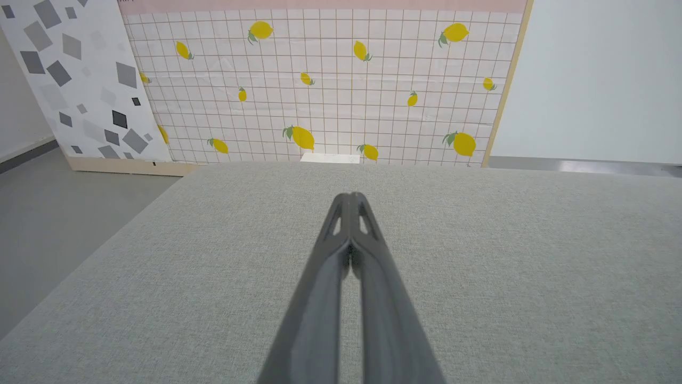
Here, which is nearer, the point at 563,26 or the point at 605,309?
the point at 605,309

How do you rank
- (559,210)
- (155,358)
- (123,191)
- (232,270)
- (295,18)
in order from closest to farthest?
(155,358) → (232,270) → (559,210) → (295,18) → (123,191)

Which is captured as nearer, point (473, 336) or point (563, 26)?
point (473, 336)

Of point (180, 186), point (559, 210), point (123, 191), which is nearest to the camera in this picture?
point (559, 210)

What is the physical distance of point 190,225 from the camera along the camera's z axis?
0.328 m

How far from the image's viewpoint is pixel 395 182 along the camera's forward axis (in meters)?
0.400

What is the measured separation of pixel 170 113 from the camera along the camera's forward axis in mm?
966

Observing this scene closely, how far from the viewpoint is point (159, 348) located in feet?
0.663

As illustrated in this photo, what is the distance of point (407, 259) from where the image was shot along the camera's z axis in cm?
26.5

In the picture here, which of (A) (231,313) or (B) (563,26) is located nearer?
(A) (231,313)

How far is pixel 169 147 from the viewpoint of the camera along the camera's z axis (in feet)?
3.439

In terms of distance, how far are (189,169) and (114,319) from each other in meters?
0.981

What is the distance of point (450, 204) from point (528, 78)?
0.903 meters

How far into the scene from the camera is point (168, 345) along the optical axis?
0.203m

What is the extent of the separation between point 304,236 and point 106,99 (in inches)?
44.61

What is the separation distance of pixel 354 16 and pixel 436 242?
73.0cm

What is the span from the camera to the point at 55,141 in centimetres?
133.8

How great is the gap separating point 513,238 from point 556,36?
0.970 meters

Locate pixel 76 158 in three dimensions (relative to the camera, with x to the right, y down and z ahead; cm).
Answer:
(-119.7, -11.5, 112.3)

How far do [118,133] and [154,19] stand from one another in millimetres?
508

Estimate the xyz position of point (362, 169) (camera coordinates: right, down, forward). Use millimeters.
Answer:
(37, -23, 445)

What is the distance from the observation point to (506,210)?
0.330m

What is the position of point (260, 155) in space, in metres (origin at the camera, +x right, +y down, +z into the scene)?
(-0.318, -0.112, 1.034)
